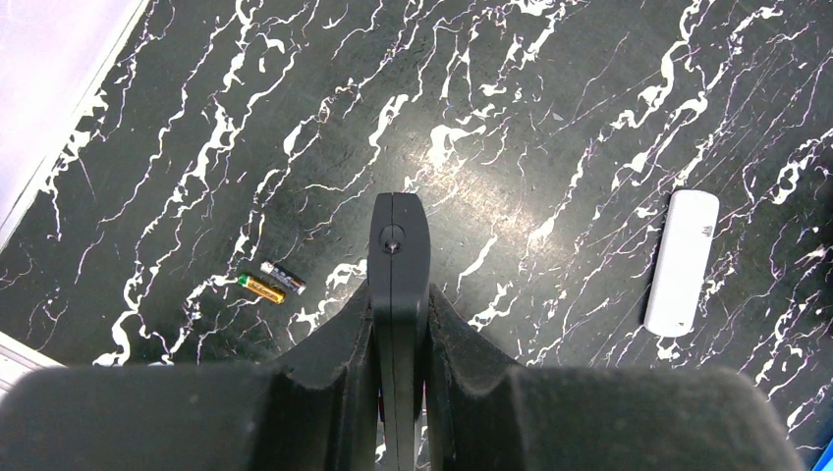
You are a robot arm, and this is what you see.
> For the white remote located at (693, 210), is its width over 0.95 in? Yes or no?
Yes
